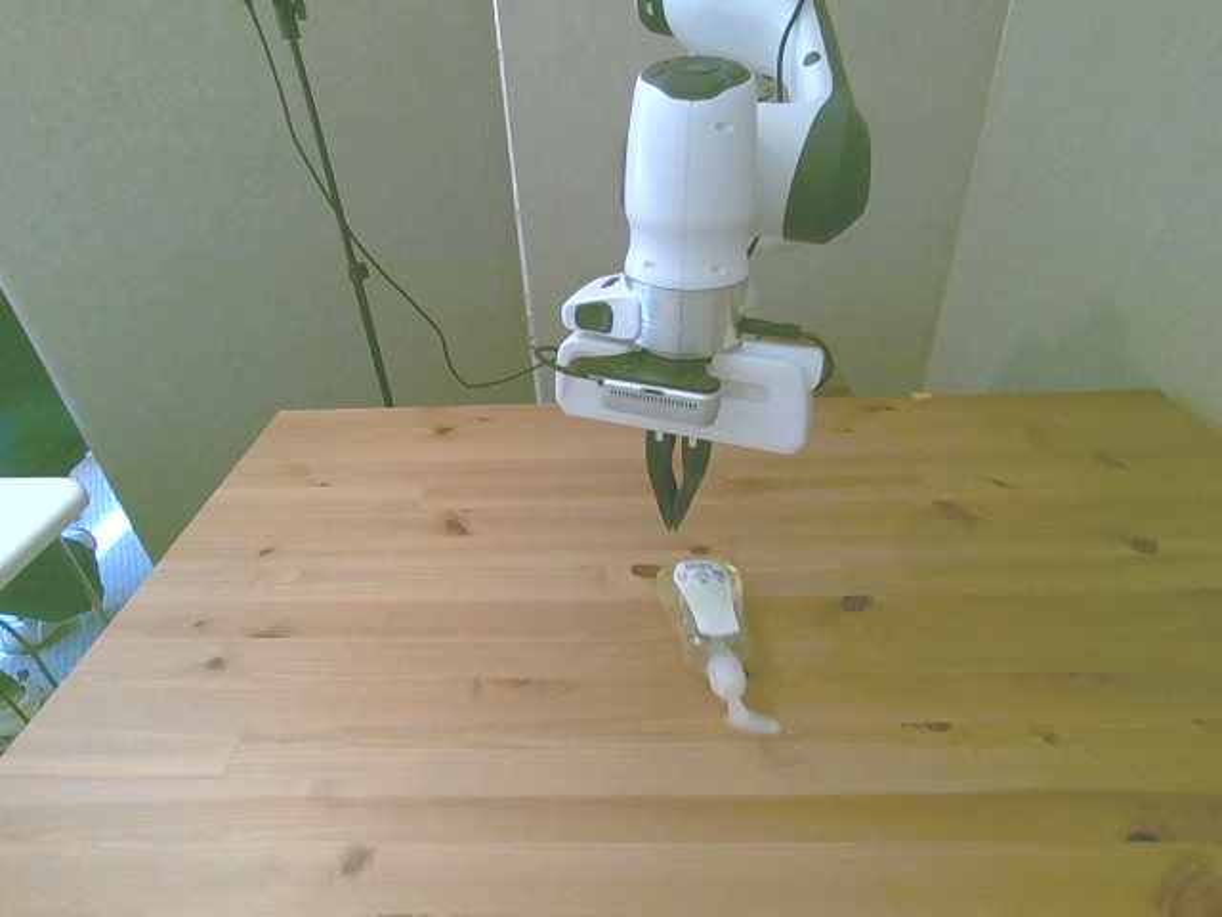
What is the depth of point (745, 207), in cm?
48.7
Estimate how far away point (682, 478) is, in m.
0.61
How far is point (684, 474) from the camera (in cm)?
60.7
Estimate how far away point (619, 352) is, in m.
0.56
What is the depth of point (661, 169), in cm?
46.4
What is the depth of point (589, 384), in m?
0.59
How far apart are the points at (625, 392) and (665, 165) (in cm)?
17.7
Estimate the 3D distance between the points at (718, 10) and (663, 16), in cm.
21.0
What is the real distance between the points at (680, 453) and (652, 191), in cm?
20.8
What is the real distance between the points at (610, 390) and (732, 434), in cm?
10.1
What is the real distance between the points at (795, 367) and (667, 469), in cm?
14.0
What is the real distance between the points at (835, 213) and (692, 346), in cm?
14.4
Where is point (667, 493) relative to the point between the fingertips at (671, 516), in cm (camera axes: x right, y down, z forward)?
-0.5, -2.1, -2.4
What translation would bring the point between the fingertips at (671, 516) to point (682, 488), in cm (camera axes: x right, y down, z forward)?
0.7, -2.6, -3.2
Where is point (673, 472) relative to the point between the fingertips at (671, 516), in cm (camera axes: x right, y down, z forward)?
-0.1, -3.8, -3.6
